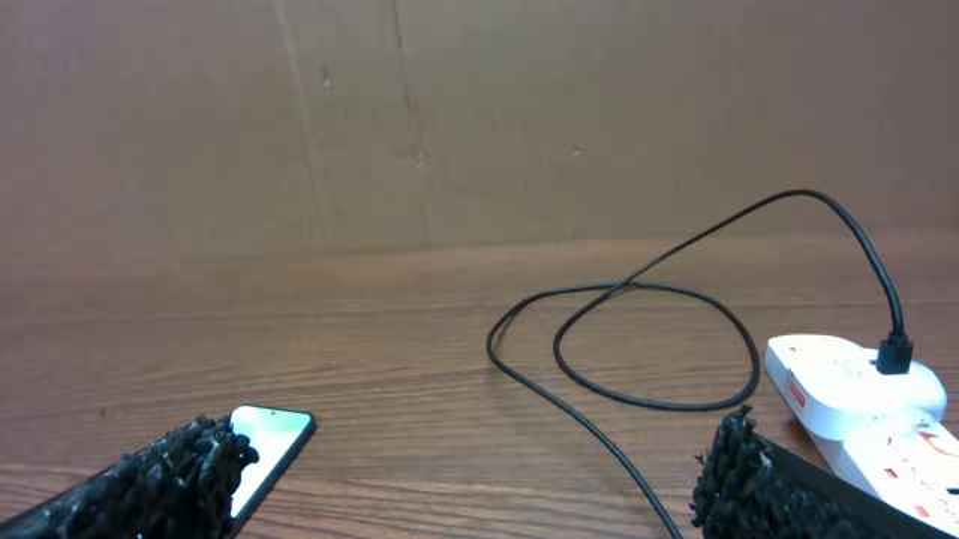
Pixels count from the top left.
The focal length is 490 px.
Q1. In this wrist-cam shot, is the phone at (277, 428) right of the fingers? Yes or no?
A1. no

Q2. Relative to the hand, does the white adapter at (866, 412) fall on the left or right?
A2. right

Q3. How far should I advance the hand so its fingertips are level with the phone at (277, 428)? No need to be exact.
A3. 20cm

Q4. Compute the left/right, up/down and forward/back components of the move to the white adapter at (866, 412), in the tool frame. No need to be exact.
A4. 21cm to the right, then 11cm down, then 13cm forward

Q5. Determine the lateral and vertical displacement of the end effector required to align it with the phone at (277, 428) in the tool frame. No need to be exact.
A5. 15cm to the left, then 19cm down

